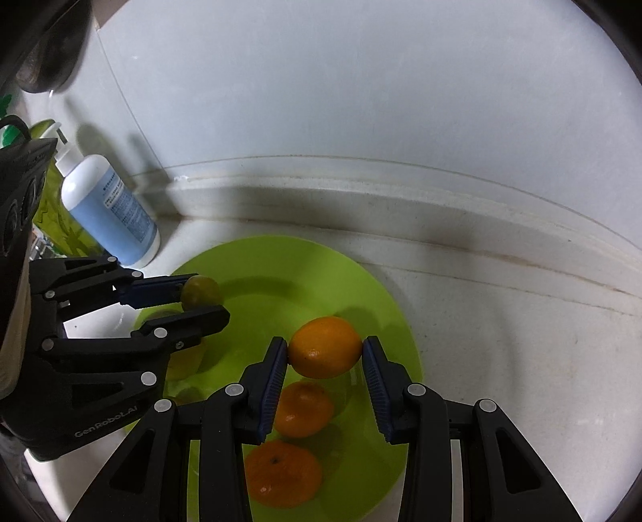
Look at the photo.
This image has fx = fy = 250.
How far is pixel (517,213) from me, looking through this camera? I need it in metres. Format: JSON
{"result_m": 0.141}

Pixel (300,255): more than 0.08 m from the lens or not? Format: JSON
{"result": true}

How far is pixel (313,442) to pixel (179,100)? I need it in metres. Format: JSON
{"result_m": 0.259}

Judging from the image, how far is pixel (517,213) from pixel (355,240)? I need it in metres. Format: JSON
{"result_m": 0.136}

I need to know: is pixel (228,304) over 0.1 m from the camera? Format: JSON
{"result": true}

